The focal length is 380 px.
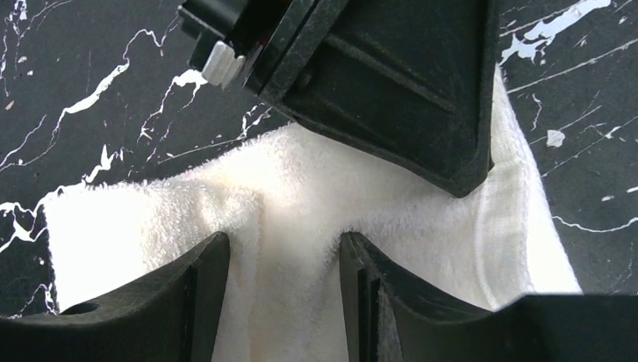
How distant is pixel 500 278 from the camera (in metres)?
0.140

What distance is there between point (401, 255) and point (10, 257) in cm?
22.0

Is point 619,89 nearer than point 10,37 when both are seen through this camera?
Yes

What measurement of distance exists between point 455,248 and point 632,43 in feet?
0.305

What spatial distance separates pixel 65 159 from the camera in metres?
0.206

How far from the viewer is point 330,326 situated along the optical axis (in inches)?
6.10

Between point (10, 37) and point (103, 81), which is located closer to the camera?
point (103, 81)

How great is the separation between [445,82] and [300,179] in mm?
75

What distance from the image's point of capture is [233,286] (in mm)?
164

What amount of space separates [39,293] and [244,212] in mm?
136

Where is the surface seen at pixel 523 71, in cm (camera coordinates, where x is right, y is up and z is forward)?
(7.6, 4.1, 14.6)

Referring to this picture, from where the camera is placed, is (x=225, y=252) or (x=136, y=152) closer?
(x=225, y=252)

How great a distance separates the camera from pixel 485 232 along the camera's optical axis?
14.3 centimetres

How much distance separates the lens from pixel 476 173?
12.8cm

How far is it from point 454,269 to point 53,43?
24.6 cm

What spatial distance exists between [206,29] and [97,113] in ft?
0.515

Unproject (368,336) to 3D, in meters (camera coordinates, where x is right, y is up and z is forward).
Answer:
(0.012, -0.040, 0.096)

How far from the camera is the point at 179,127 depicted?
18.6 cm

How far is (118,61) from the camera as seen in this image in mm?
202

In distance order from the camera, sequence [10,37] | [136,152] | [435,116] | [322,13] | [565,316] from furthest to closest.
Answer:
1. [10,37]
2. [136,152]
3. [435,116]
4. [322,13]
5. [565,316]

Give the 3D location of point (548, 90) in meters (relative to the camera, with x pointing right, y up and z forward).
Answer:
(0.084, 0.033, 0.143)

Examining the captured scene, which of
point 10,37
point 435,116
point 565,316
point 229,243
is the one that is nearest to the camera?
point 565,316

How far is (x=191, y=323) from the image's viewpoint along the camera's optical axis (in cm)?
9.6
